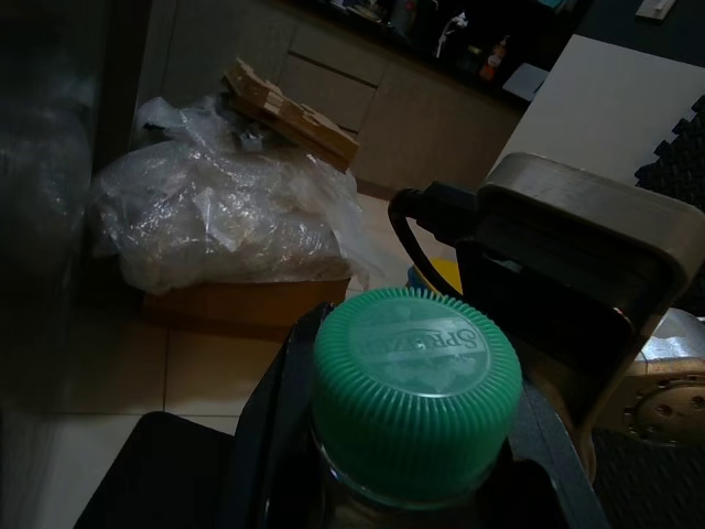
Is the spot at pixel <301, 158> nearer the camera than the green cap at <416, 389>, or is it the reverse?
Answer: the green cap at <416, 389>
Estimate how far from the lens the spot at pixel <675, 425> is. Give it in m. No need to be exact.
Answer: roughly 0.20 meters
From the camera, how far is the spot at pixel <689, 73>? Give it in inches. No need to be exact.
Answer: roughly 40 inches
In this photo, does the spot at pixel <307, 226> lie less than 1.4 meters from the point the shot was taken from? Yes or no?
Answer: yes
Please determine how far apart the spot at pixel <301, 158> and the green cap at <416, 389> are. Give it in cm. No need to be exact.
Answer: roughly 102 centimeters
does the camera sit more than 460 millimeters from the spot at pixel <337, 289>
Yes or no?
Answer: yes
